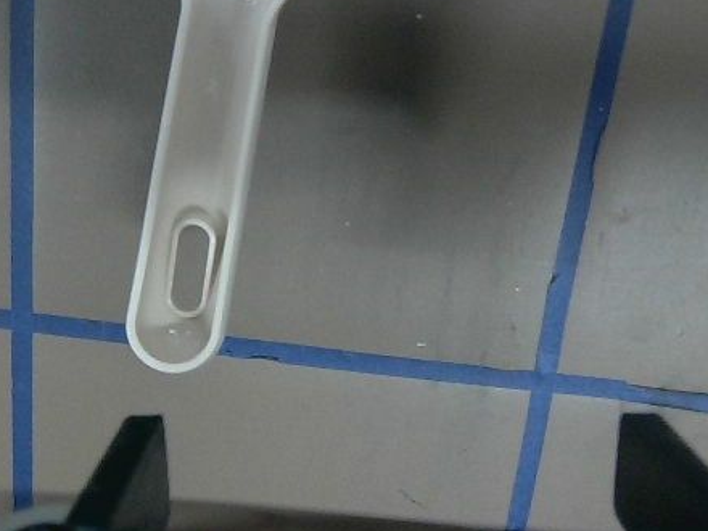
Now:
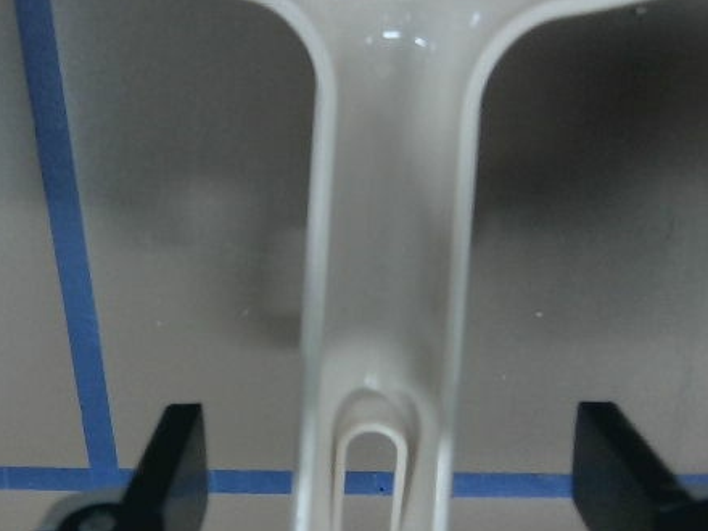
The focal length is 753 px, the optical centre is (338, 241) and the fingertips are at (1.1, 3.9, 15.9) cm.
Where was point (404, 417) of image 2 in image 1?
[218, 224]
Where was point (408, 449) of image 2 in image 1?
[217, 242]
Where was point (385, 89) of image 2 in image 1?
[222, 22]
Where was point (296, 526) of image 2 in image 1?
[134, 280]
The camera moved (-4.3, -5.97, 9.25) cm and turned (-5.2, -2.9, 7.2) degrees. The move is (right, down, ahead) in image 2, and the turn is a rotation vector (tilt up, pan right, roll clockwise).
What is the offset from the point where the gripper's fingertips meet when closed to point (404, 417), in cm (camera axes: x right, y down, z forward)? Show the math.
Match in image 1: (218, 224)
Lens distortion: small
With the camera's turn undone = (218, 224) rotated by (5.2, 2.9, -7.2) degrees = (251, 169)
Disparity in y = 169 - 417 = -248 px
Pixels from centre = 169 - 241 = -72 px
Depth = (focal length * move down - pixels from centre * move ahead) / disparity = (753 * (-5.97) - (-72) * 9.25) / (-248) = (-4495.41 - (-666)) / (-248) = -3829.41 / (-248) = 15.4 cm
Right of the camera = (x - centre x) * depth / focal length = (404 - 338) * 15.4 / 753 = 1.3 cm
Down from the camera = (y - centre y) * depth / focal length = (417 - 241) * 15.4 / 753 = 3.6 cm
Offset = (right, down, depth) - fingertips = (1.3, 3.6, 15.4) - (1.1, 3.9, 15.9) = (0.2, -0.3, -0.5) cm
Between the fingers? yes
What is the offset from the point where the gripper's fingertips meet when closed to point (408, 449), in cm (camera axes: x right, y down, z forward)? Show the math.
Match in image 1: (217, 242)
Lens distortion: small
With the camera's turn undone = (217, 242) rotated by (5.2, 2.9, -7.2) degrees = (252, 187)
Disparity in y = 187 - 449 = -262 px
Pixels from centre = 187 - 241 = -54 px
Depth = (focal length * move down - pixels from centre * move ahead) / disparity = (753 * (-5.97) - (-54) * 9.25) / (-262) = (-4495.41 - (-499.5)) / (-262) = -3995.91 / (-262) = 15.3 cm
Right of the camera = (x - centre x) * depth / focal length = (408 - 338) * 15.3 / 753 = 1.4 cm
Down from the camera = (y - centre y) * depth / focal length = (449 - 241) * 15.3 / 753 = 4.2 cm
Offset = (right, down, depth) - fingertips = (1.4, 4.2, 15.3) - (1.1, 3.9, 15.9) = (0.3, 0.3, -0.6) cm
Between the fingers? yes
